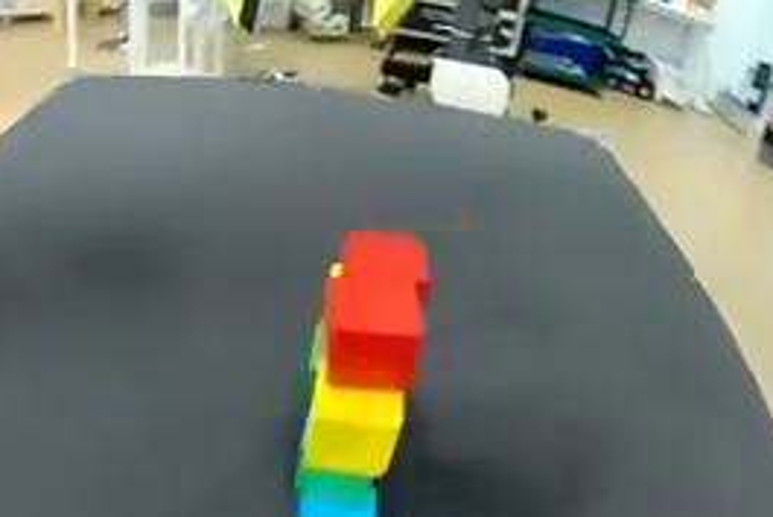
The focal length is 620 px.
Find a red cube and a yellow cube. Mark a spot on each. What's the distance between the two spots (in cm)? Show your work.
Red cube: at (371, 313), depth ≈ 20.7 cm
Yellow cube: at (351, 430), depth ≈ 21.9 cm
Offset across the image ≈ 4.1 cm
Depth offset = 21.9 - 20.7 = 1.2 cm
Total distance = √(offset across the image² + depth offset²) = √(4.1² + 1.2²) = 4.3 cm
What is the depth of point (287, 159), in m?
0.544
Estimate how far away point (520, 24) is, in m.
3.401
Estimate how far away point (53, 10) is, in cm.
343.2
